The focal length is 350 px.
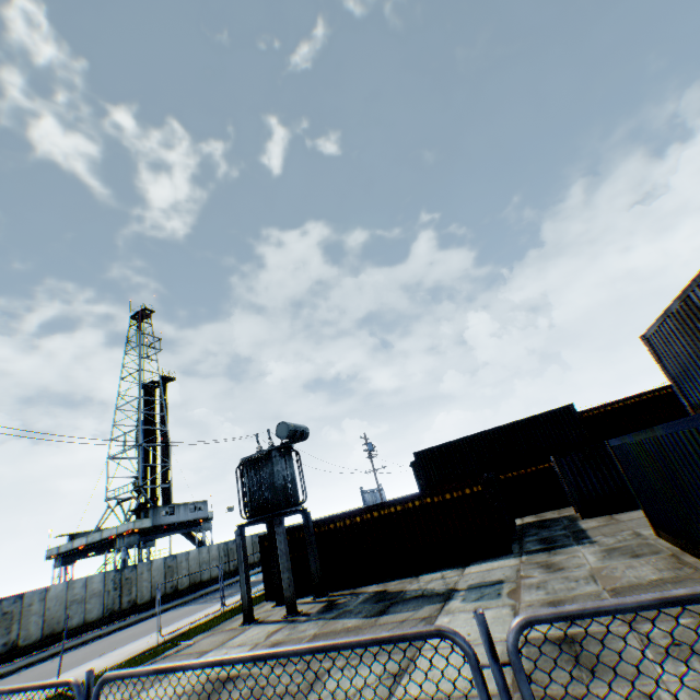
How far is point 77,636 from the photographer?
2294 cm

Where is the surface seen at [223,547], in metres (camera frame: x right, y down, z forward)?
(-12.86, 20.09, 35.62)

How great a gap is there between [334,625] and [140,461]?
36733mm

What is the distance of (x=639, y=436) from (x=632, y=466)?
2.41m

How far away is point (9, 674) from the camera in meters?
17.8

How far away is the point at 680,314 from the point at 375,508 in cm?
1350

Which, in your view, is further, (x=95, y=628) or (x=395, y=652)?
(x=95, y=628)

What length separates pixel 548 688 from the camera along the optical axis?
201 inches

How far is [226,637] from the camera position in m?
12.8

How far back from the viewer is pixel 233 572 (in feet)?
116

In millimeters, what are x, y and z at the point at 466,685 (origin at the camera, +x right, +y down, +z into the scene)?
(1907, 5489, 5730)

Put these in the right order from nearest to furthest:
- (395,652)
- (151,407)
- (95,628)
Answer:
(395,652) → (95,628) → (151,407)

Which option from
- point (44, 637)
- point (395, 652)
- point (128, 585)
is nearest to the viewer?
point (395, 652)

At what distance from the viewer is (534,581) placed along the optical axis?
9.84 m

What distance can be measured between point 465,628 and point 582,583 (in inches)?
130

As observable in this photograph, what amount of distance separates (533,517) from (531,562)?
11.1 metres

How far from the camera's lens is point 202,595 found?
28484mm

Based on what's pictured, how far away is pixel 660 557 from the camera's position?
9086 mm

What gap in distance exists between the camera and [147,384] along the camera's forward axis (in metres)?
44.6

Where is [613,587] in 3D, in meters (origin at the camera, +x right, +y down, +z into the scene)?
(5.99, 5.42, 7.98)

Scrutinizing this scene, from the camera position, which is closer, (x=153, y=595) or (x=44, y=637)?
(x=44, y=637)

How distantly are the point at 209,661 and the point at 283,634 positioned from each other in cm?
1069
